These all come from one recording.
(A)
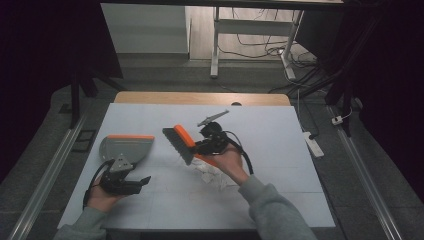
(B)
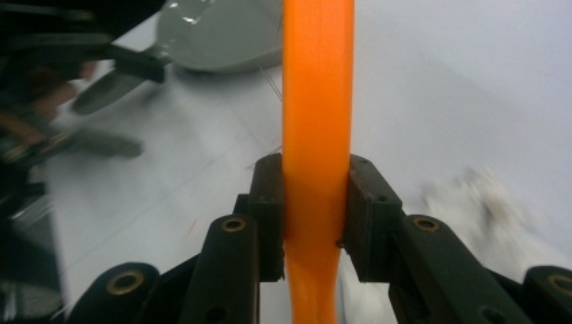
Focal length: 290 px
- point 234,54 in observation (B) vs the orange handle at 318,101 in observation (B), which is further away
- point 234,54 in observation (B)
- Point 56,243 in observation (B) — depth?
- 0.259 meters
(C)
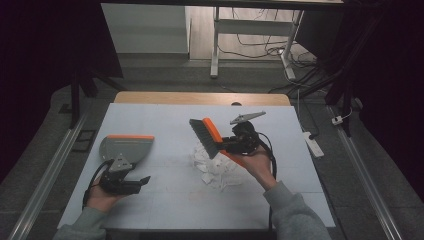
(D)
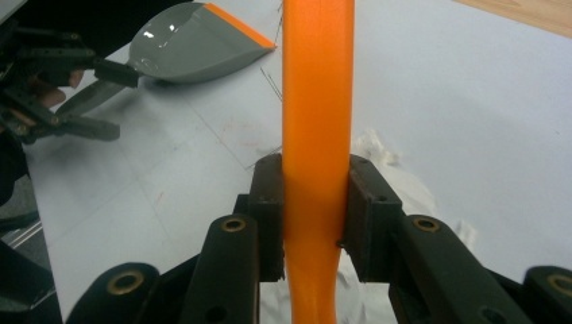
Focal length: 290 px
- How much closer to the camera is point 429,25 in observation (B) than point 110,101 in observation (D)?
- 0.133 meters
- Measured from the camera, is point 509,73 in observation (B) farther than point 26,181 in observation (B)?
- no
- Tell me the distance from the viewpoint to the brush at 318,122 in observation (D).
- 0.088 meters
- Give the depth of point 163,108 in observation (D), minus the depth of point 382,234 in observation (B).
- 0.274 meters
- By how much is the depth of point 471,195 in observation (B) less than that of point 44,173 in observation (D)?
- 0.160 meters
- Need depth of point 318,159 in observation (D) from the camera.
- 0.090 meters
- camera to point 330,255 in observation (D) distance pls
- 0.096 meters
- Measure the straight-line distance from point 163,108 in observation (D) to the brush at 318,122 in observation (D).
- 0.308 meters
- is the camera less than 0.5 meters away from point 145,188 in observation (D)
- yes
